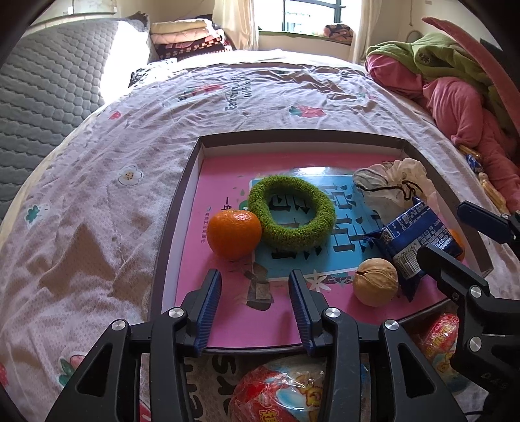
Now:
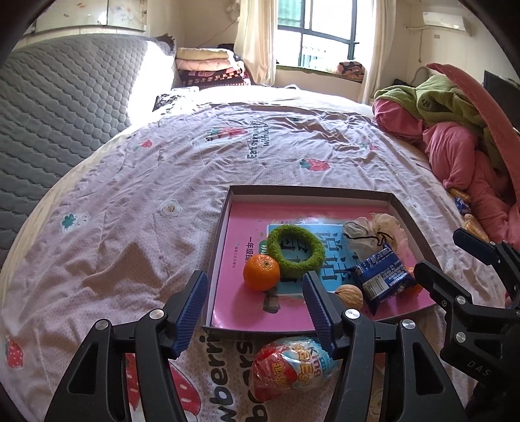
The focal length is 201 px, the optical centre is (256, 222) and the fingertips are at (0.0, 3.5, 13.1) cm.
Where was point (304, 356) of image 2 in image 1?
[315, 398]
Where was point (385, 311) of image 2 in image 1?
[423, 296]
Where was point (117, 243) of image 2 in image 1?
[71, 228]
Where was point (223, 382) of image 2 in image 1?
[197, 414]
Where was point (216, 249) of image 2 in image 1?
[175, 219]
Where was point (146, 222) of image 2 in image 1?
[99, 197]
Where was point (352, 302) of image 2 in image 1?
[386, 287]
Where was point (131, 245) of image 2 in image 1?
[80, 228]
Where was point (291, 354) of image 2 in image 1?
[293, 396]
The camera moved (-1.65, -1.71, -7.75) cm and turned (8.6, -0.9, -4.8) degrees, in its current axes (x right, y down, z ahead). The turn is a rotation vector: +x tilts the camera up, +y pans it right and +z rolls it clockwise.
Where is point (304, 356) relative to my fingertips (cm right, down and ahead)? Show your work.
Match in image 1: (315, 398)
Lens distortion: too large to triangulate
Depth by eye: about 12.3 cm
Right of the camera: about 3.5 cm
Down from the camera: about 10.0 cm
From the fingertips = (right, down, depth) - fingertips = (3.5, 10.0, 12.3) - (0.0, 3.5, 13.1) = (3.5, 6.5, -0.8) cm
Between the fingers? no
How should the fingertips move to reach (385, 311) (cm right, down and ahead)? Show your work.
Match in image 1: (423, 296)
Lens distortion: too large to triangulate
Depth by eye: about 18.2 cm
Right of the camera: about 15.0 cm
Down from the camera: about 10.4 cm
From the fingertips = (right, down, depth) - fingertips = (15.0, 10.4, 18.2) - (0.0, 3.5, 13.1) = (15.0, 6.9, 5.1) cm
Between the fingers? no
